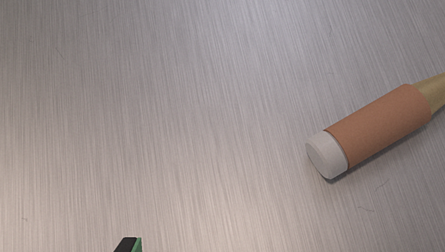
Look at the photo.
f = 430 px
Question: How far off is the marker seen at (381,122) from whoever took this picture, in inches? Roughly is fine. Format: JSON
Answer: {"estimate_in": 6}

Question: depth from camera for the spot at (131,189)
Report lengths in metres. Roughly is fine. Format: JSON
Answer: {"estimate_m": 0.18}

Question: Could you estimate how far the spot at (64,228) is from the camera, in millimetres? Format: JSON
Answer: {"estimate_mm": 174}

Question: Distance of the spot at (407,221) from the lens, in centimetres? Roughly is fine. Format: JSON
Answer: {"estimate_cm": 16}

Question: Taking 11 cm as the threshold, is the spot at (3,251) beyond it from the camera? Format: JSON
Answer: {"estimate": true}

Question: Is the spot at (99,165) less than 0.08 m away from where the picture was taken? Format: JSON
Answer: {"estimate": false}

